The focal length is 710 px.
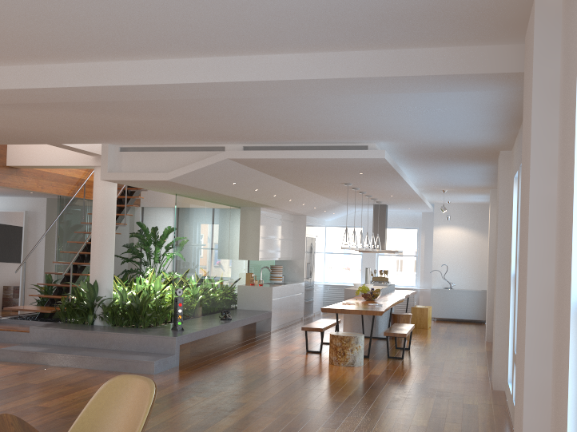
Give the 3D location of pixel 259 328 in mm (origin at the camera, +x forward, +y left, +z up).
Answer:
(12942, 536, -2069)

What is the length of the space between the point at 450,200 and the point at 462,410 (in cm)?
910

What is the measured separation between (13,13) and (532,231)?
10.1ft

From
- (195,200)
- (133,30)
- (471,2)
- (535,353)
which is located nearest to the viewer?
(535,353)

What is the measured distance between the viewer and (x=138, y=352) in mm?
8774

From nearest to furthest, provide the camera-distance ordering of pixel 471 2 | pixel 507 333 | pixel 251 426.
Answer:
pixel 471 2 < pixel 251 426 < pixel 507 333

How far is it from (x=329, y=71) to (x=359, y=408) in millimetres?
3531

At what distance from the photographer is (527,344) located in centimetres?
347

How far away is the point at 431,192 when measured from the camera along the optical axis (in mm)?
13675

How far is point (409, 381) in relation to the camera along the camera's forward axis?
8.34 m

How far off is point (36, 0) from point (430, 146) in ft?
16.6

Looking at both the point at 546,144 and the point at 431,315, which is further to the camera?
the point at 431,315

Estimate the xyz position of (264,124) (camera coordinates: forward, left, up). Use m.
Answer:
(6.87, 0.24, 0.89)

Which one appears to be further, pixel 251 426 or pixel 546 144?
pixel 251 426

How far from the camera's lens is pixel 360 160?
7904mm

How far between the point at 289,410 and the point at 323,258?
10.7m

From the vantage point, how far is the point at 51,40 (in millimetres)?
4573

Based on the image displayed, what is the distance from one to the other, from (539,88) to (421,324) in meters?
11.2

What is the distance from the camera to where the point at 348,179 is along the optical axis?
10.0 meters

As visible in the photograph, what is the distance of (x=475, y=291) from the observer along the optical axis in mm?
16010

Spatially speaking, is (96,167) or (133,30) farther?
(96,167)

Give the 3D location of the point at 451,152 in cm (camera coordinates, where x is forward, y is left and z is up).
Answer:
(839, -191, 74)

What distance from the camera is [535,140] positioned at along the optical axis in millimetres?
3510
